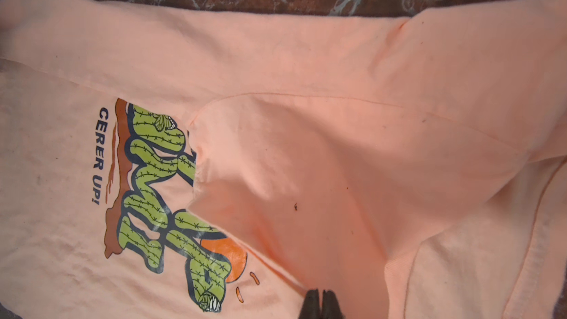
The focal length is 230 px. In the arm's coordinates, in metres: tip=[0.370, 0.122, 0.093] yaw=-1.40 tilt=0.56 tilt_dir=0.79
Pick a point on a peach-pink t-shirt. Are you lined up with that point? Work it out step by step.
Peach-pink t-shirt: at (395, 161)
Where the gripper would land: (353, 239)
Offset right in the picture ≈ 0.030 m
Offset up in the picture ≈ 0.054 m
Picture right, in the arm's axes = (cos(yaw), sin(yaw)) = (cos(-1.40), sin(-1.40)) = (0.170, -0.985)
Picture up, in the arm's axes = (-sin(yaw), cos(yaw)) = (0.985, 0.170)
Move = offset right × picture right + offset up × picture up = 0.030 × (0.170, -0.985) + 0.054 × (0.985, 0.170) = (0.058, -0.020) m
Target = tip + move = (0.370, 0.122) + (0.058, -0.020) = (0.428, 0.102) m
Length of the move = √(0.058² + (-0.020)²) = 0.061 m
Lined up (within 0.02 m)? 0.061 ≥ 0.02, so no
